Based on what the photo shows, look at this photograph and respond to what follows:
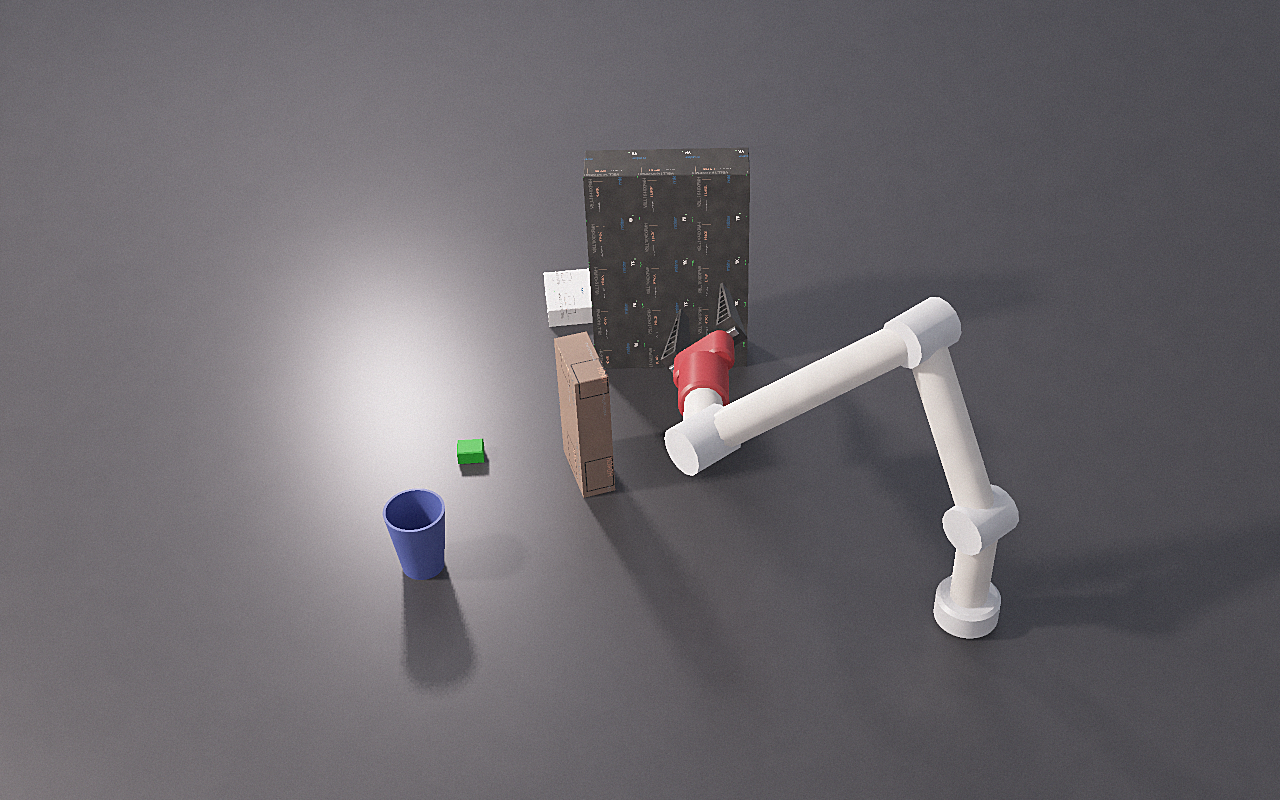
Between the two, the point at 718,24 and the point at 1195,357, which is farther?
the point at 718,24

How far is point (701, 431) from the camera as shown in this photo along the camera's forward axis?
1489 millimetres

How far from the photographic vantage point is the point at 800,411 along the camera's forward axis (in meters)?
1.500

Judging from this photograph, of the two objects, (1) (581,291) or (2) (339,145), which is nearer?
(1) (581,291)

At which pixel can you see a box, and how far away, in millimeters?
(568,297), 2066 millimeters

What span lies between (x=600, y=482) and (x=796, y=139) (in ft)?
2.761

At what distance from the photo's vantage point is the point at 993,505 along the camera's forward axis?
1538 mm

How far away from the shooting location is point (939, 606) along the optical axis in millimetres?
1625

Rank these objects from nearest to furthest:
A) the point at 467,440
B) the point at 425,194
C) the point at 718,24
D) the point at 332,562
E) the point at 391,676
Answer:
the point at 391,676
the point at 332,562
the point at 467,440
the point at 425,194
the point at 718,24

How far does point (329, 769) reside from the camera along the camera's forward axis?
1.528 metres

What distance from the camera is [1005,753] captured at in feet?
4.975

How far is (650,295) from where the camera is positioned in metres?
1.915

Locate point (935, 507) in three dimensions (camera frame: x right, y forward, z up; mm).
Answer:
(343, 1780, -125)

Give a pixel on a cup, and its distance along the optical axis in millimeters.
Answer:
[417, 531], 1656 millimeters

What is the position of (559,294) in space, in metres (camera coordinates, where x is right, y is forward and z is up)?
(-0.109, 2.072, 0.142)

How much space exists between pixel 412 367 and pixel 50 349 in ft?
1.633

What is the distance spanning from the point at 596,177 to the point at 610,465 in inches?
13.33

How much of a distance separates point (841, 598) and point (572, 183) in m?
0.912

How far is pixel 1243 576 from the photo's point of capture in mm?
1683
